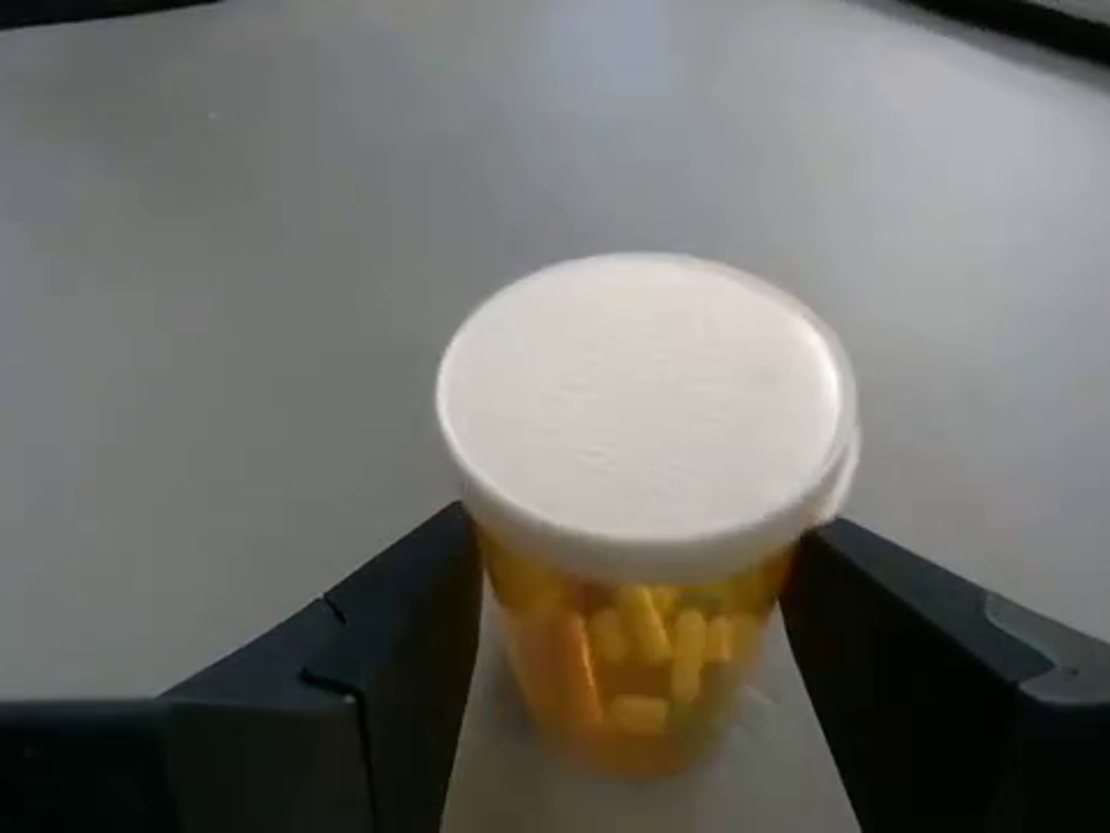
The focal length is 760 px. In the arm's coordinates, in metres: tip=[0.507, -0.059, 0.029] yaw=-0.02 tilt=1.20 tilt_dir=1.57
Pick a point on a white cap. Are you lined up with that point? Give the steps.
White cap: at (648, 392)
Going straight down, the gripper lands at: (648, 542)
Offset right in the picture: about -0.001 m
Offset up in the picture: about -0.011 m (as if seen from straight overhead; perspective puts the point's pixel above the landing spot)
Picture right, in the arm's axes = (cos(yaw), sin(yaw)) = (cos(-0.02), sin(-0.02)) = (1.000, -0.020)
Picture up, in the arm's axes = (-sin(yaw), cos(yaw)) = (0.020, 1.000)
Move = offset right * picture right + offset up * picture up = -0.001 * (1.000, -0.020) + (-0.011) * (0.020, 1.000) = (-0.001, -0.011) m
Goal = tip + move = (0.507, -0.059) + (-0.001, -0.011) = (0.506, -0.070) m
Distance to move = sqrt((-0.001)^2 + (-0.011)^2) = 0.011 m
Lined up (within 0.02 m)? 0.011 < 0.02, so yes
